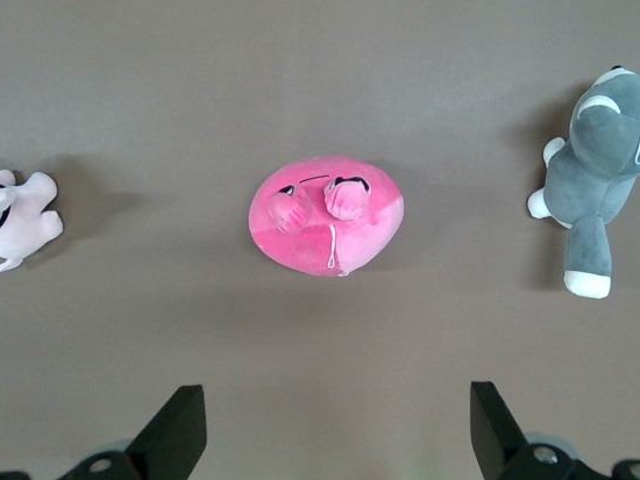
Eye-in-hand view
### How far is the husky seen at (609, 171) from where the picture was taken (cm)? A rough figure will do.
Somewhere near 51 cm.

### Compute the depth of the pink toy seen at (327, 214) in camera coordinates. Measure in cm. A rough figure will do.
48 cm from the camera.

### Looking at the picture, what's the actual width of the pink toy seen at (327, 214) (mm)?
The pink toy seen at (327, 214): about 173 mm.

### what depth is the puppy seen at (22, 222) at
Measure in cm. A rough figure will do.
Roughly 59 cm from the viewpoint.

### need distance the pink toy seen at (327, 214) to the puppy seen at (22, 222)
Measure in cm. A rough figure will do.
Close to 42 cm.

